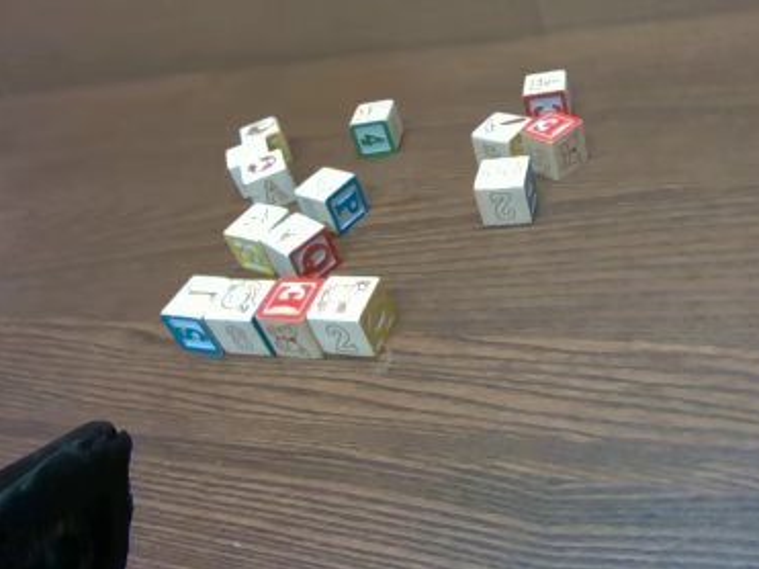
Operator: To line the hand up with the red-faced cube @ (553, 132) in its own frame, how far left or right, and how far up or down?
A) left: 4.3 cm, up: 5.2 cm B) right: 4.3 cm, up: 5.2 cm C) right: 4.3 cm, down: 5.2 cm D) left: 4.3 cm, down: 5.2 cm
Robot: C) right: 4.3 cm, down: 5.2 cm
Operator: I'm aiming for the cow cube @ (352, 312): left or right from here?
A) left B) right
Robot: A) left
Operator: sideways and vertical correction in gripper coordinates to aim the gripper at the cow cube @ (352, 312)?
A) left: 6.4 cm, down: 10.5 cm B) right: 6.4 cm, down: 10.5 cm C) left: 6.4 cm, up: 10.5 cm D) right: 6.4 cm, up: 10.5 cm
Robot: A) left: 6.4 cm, down: 10.5 cm
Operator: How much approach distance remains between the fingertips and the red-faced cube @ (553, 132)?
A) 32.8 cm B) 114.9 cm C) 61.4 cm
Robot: A) 32.8 cm
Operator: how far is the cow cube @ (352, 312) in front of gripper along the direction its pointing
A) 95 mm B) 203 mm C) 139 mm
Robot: B) 203 mm
